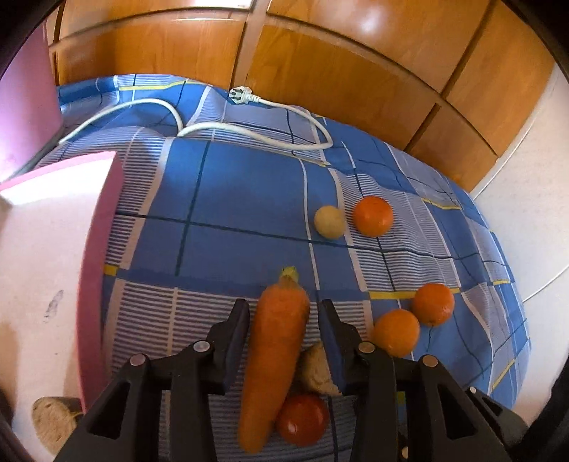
Operator: The point at (x=198, y=302) is how far from the camera?
Robot: 4.8 inches
Operator: The point at (x=262, y=82) is how far from the camera?
Robot: 11.1 inches
Operator: The point at (x=171, y=188) is how far from the camera?
Robot: 6.2 inches
